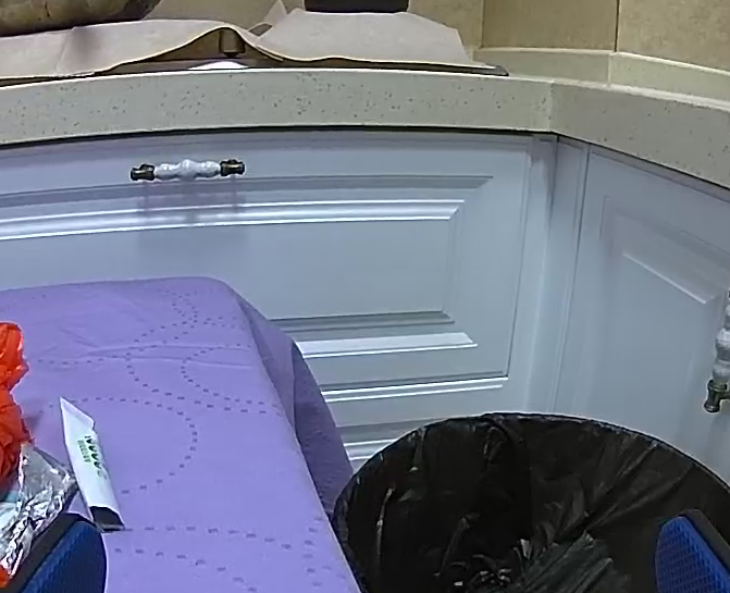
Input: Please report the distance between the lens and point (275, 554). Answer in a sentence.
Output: Along the camera's viewing axis, point (275, 554) is 10.0 in out.
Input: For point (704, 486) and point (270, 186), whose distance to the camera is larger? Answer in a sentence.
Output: Between point (704, 486) and point (270, 186), the more distant from the lens is point (270, 186).
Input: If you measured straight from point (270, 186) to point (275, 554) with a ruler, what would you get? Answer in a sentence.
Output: Measured point to point, point (270, 186) and point (275, 554) are 20.2 in apart.
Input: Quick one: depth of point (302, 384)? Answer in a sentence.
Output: From the viewpoint of this photo, point (302, 384) is 25.3 in away.
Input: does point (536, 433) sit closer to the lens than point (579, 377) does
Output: Yes
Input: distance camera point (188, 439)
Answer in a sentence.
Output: The distance from the camera to point (188, 439) is 12.9 in.
